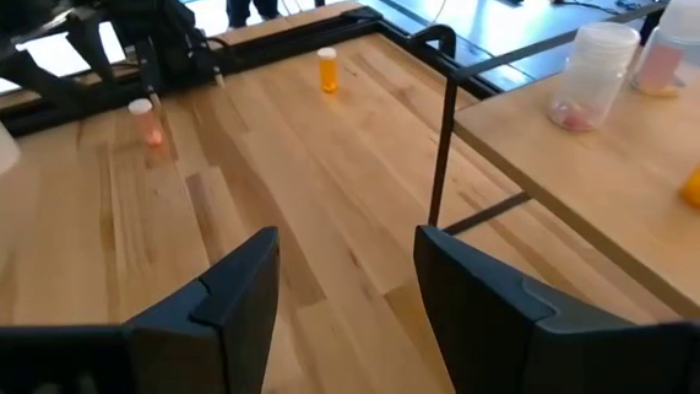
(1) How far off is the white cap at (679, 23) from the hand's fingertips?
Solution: Around 288 millimeters
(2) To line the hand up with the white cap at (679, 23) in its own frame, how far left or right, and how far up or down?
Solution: Right 222 millimeters / up 56 millimeters
